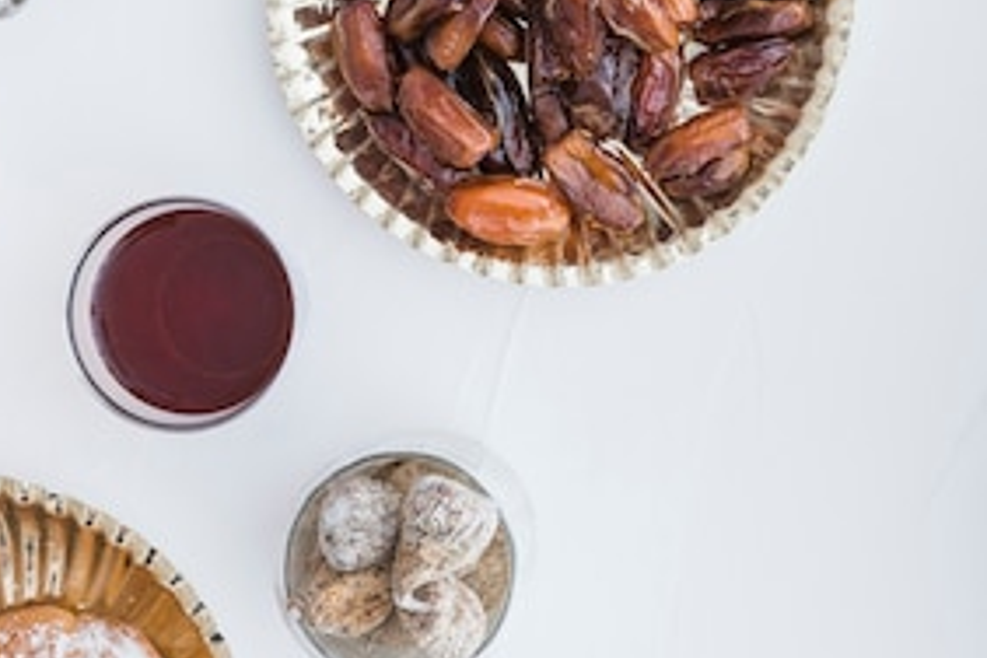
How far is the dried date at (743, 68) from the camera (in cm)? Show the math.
Opposite edges: (689, 75), (796, 53)
Actual size ≈ 5.0 cm
Apparent size = √((796 − 689)² + (75 − 53)²) = 109 px
Focal length ≈ 2320 px
Distance = focal length × actual size / apparent size = 2320 × 5.0 / 109 = 106.4 cm
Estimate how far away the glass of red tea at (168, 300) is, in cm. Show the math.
Opposite edges: (182, 198), (182, 431)
Actual size ≈ 10.7 cm
Apparent size = 431 − 198 = 233 px
Distance = focal length × actual size / apparent size = 2320 × 10.7 / 233 = 106.5 cm
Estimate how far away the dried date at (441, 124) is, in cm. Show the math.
Opposite edges: (400, 76), (483, 162)
Actual size ≈ 5.4 cm
Apparent size = √((483 − 400)² + (162 − 76)²) = 120 px
Distance = focal length × actual size / apparent size = 2320 × 5.4 / 120 = 104.4 cm
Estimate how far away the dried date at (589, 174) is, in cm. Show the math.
Opposite edges: (563, 135), (633, 229)
Actual size ≈ 5.3 cm
Apparent size = √((633 − 563)² + (229 − 135)²) = 117 px
Distance = focal length × actual size / apparent size = 2320 × 5.3 / 117 = 105.1 cm
